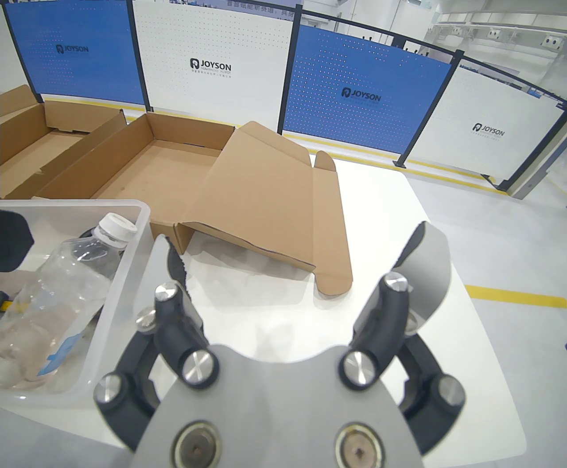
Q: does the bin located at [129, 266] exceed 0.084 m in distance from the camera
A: Yes.
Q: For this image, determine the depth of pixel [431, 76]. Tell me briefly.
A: Somewhere near 1.79 m.
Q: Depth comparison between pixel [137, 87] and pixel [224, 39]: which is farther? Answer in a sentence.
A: My answer is pixel [137, 87].
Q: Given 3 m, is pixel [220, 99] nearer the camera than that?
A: Yes.
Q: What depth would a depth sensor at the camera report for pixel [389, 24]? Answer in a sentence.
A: The camera is 2.19 m from pixel [389, 24].
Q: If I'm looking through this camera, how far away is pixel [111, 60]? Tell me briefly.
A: Depth: 1.93 m.
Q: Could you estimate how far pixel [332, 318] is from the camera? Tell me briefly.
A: 0.28 m or so.
